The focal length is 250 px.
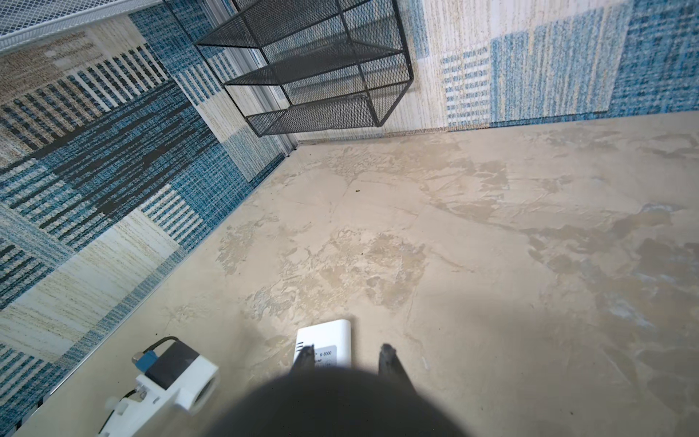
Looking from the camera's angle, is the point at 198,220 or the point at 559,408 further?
the point at 198,220

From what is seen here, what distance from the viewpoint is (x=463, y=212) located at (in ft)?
0.92

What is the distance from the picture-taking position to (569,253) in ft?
0.68

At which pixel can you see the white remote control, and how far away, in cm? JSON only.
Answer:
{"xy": [329, 338], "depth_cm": 22.7}

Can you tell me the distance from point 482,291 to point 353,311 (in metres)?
0.12

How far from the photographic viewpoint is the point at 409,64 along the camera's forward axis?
0.37 metres

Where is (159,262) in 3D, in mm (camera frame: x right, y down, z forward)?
(-391, 93, 516)

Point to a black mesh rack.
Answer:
(321, 68)

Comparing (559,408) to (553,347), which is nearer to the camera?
(559,408)

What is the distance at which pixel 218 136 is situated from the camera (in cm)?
57.8

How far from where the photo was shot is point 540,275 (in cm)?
20.3

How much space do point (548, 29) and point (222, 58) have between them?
60.6 centimetres

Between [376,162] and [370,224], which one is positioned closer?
[370,224]

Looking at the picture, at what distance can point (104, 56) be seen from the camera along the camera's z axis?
0.42 m

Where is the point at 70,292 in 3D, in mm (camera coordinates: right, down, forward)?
(-476, 125, 424)

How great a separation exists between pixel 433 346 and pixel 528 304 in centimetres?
8.1

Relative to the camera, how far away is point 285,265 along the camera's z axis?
0.34 metres

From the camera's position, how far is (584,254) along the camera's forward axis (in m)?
0.20

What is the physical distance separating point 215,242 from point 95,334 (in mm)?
269
